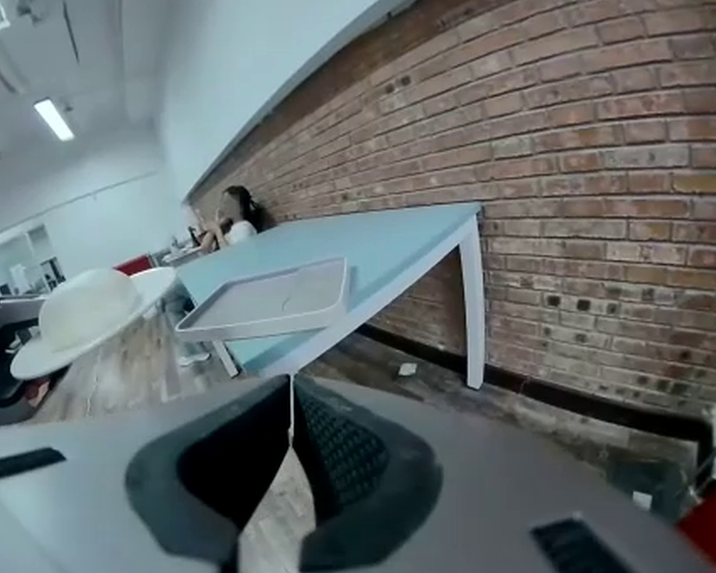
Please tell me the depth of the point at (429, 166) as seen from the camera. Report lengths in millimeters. 855 mm
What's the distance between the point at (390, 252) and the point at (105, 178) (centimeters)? 493.6 cm
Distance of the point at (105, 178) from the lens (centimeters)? 265.3 cm
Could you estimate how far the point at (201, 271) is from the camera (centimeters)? 93.8 cm
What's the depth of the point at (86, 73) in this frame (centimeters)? 121.7 cm
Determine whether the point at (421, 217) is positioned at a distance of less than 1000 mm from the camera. Yes
